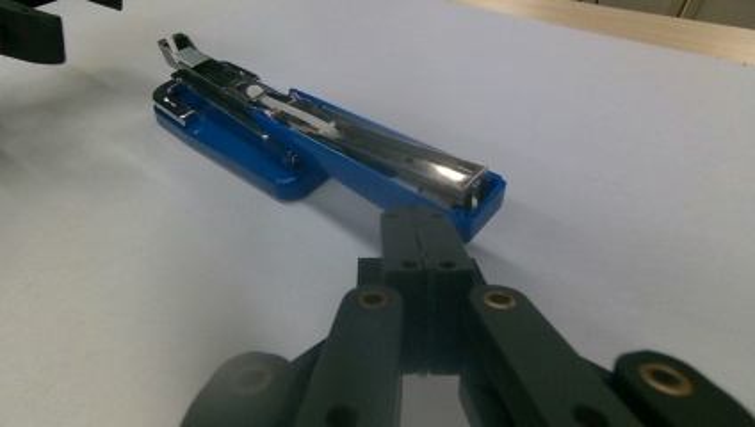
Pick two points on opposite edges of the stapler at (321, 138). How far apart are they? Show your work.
Physical size ≈ 4.6 cm
Edges: (295, 199), (337, 105)
Apparent size = √((337 - 295)² + (199 - 105)²) = 103 px
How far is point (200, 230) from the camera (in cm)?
17.1
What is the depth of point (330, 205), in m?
0.173
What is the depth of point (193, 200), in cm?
18.5
